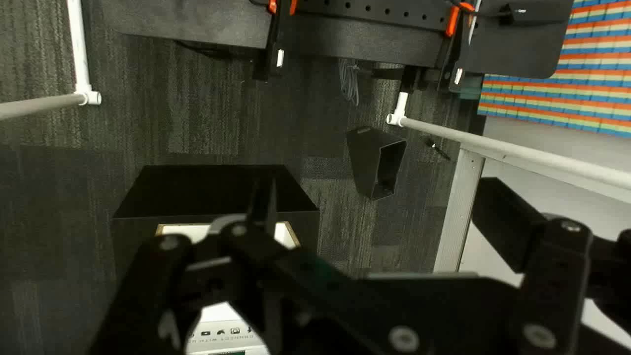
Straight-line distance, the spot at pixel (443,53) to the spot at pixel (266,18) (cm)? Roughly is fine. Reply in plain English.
About 26 cm, straight-line.
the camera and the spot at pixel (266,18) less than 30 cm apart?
no
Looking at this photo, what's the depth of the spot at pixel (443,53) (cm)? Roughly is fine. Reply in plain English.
Somewhere near 54 cm.
